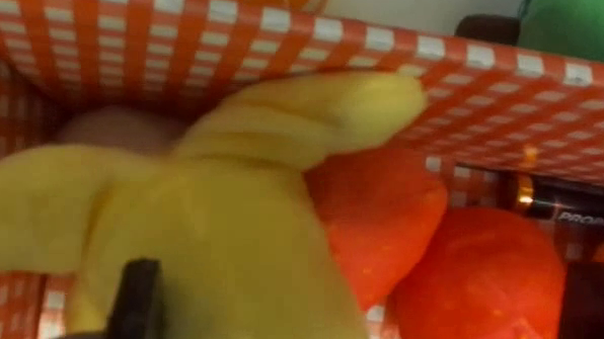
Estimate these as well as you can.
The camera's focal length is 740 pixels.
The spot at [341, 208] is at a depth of nineteen centimetres.
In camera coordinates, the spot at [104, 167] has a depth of sixteen centimetres.
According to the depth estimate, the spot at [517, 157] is twenty-three centimetres from the camera.
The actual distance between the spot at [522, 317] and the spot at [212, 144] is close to ten centimetres.
